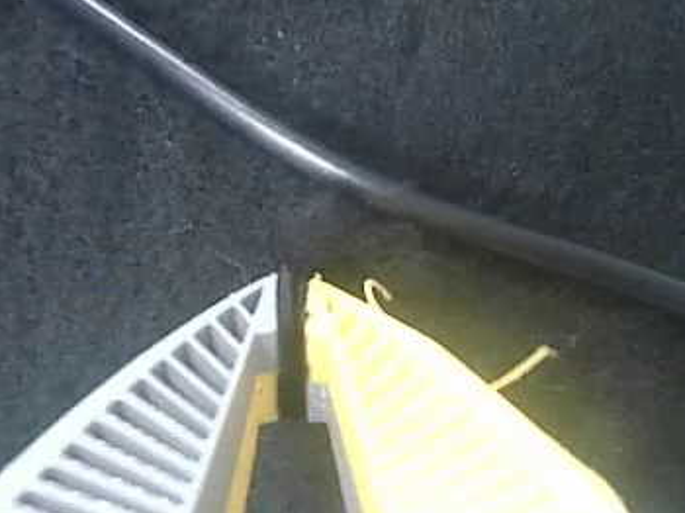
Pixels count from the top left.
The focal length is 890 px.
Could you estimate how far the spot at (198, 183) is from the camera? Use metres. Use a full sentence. The picture puts the spot at (198, 183) at a depth of 0.127 m.
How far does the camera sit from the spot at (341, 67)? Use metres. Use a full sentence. The spot at (341, 67) appears at a camera distance of 0.124 m.
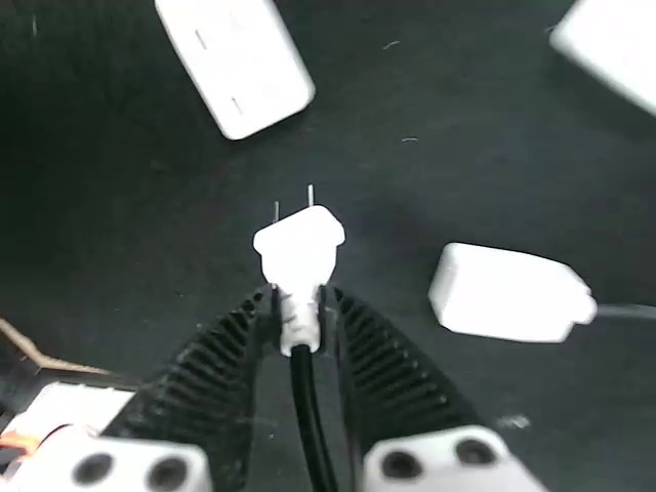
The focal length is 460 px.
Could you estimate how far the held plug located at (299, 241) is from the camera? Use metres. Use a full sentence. The picture puts the held plug located at (299, 241) at a depth of 0.131 m.
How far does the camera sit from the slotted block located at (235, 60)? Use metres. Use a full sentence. The slotted block located at (235, 60) appears at a camera distance of 0.142 m.
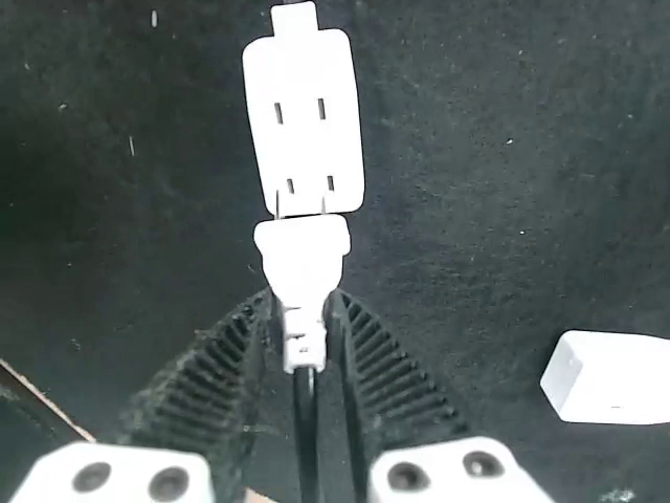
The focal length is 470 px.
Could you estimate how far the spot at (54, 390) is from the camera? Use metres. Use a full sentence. The picture puts the spot at (54, 390) at a depth of 0.212 m.
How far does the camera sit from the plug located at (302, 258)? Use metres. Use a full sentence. The plug located at (302, 258) appears at a camera distance of 0.131 m.
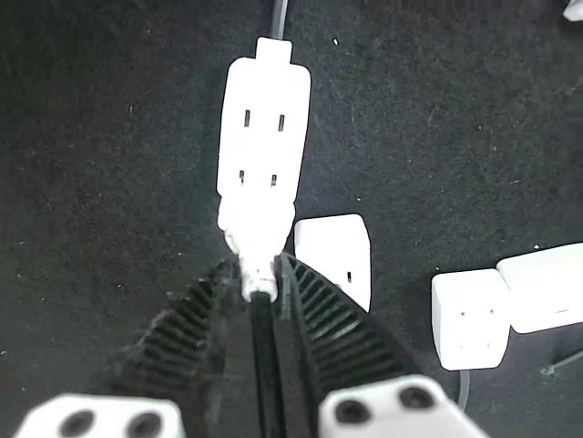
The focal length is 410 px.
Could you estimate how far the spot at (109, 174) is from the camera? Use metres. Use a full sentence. The picture puts the spot at (109, 174) at a depth of 0.175 m.
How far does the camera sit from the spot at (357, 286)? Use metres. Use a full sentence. The spot at (357, 286) appears at a camera distance of 0.174 m.
